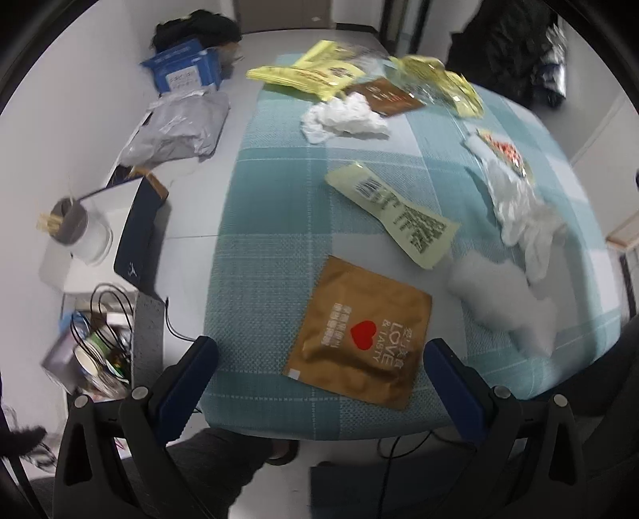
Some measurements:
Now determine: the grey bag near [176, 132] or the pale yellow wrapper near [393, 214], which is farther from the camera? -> grey bag
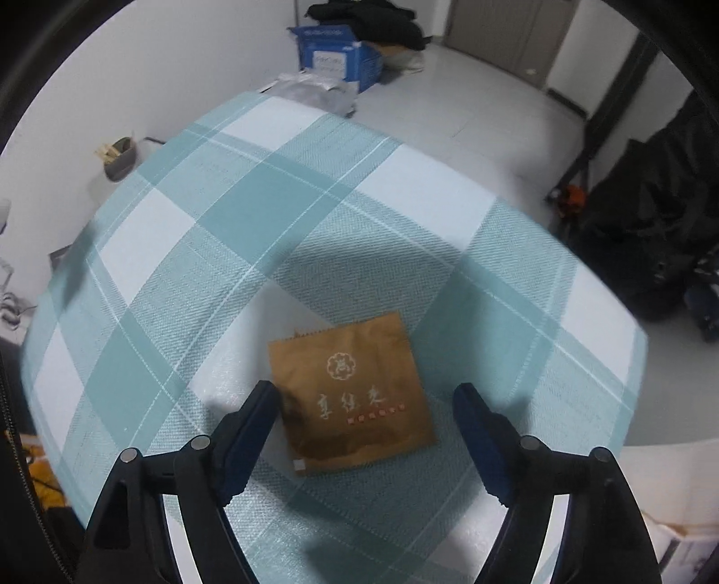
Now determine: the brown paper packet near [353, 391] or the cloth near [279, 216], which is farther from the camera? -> cloth
